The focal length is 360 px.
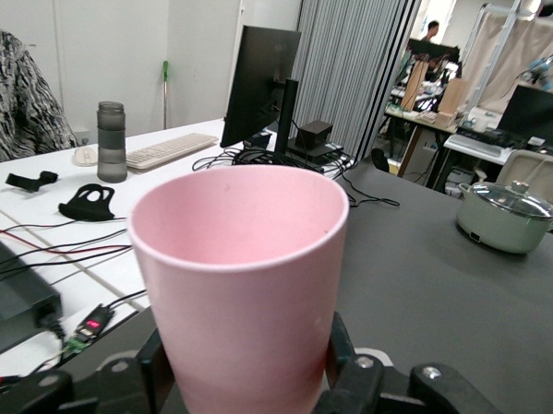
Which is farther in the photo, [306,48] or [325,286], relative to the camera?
[306,48]

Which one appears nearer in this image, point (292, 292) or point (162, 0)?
point (292, 292)

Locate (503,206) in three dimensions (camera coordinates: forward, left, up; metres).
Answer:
(1.021, -0.653, 0.002)

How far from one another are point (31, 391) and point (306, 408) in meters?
0.087

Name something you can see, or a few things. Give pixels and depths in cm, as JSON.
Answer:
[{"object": "cup", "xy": [241, 289], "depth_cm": 8.9}]

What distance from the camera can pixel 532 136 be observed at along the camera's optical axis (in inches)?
94.30

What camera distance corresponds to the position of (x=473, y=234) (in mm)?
1091

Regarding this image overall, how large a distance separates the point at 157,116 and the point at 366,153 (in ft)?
6.024

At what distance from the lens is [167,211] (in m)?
0.131

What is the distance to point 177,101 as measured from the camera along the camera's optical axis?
8.822ft

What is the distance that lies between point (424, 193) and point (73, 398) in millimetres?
1427

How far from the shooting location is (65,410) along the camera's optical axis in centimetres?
10.1

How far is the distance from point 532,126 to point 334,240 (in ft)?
9.517

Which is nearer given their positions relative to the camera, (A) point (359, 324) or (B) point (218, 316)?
(B) point (218, 316)

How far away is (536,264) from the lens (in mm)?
1043

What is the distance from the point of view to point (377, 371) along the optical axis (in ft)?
0.357

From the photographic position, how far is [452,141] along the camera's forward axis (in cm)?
234.8

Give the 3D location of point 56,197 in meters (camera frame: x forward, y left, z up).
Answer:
(0.884, 0.547, 0.023)
